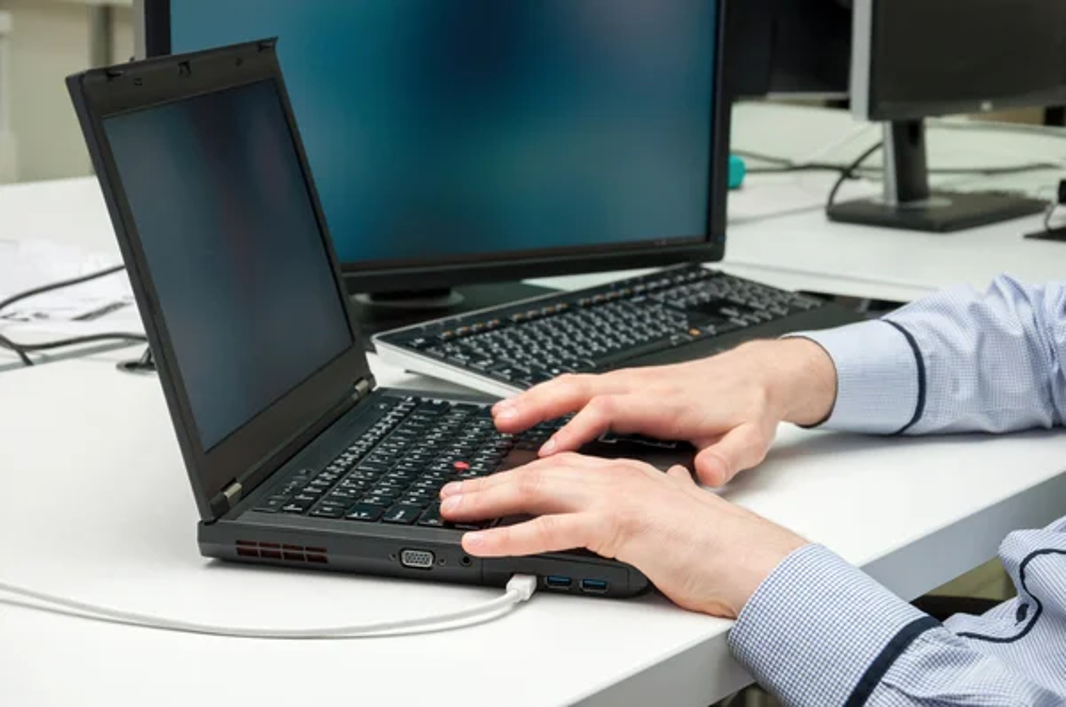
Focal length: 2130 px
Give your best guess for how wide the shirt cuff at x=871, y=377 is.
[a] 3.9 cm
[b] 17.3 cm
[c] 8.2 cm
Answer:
c
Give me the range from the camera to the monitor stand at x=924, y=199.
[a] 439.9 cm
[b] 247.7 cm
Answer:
b
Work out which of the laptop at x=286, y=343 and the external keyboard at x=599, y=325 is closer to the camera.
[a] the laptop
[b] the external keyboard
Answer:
a
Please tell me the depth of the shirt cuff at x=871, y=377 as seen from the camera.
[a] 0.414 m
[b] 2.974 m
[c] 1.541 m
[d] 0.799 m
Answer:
c
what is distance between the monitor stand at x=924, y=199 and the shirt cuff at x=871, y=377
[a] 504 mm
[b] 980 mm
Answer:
b
